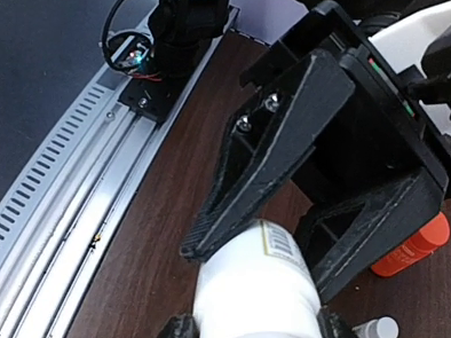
Question: If a loop walks image rows from top to bottom, which of the orange bottle located at (x=433, y=235) or the small white bottle located at (x=379, y=332) does it hit first?
Answer: the orange bottle

Question: If you swept your eyes up from the bottom edge of the picture, which of the small white bottle located at (x=379, y=332) or the orange bottle located at (x=433, y=235) would you come to first?
Answer: the small white bottle

Question: Suppose the lens faces north horizontally: is the small white bottle located at (x=379, y=332) more to the east or west of the image centre?
Answer: east

